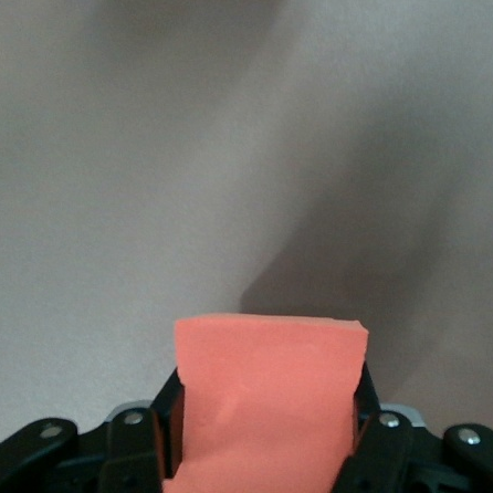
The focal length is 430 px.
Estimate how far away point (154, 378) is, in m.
0.20
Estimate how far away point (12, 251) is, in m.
0.21
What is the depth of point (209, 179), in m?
0.21
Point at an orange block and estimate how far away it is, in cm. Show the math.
Location: (270, 381)
Edges: (185, 401), (353, 413)
Apparent size = sqrt((353 - 185)^2 + (413 - 401)^2) = 168 px
Physical size: about 5.1 cm
Distance from the camera = focal length * physical size / apparent size = 430 * 5.1 / 168 = 13.1 cm
